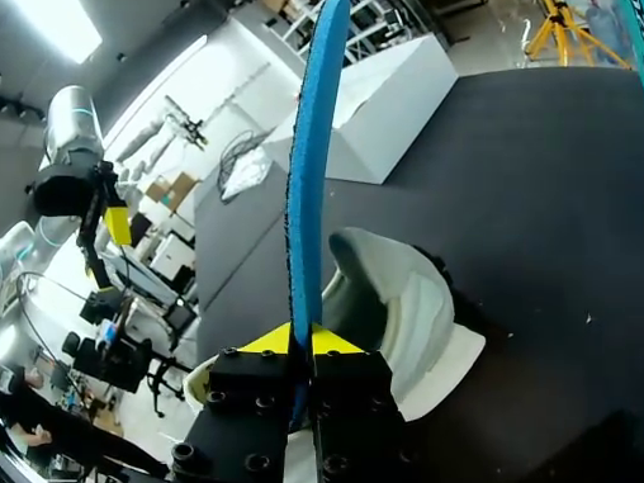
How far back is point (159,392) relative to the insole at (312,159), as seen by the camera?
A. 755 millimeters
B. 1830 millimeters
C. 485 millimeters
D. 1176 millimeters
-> B
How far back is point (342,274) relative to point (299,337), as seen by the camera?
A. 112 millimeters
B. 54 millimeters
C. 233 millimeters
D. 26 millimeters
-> B
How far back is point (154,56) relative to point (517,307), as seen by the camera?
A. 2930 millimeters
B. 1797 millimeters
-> A
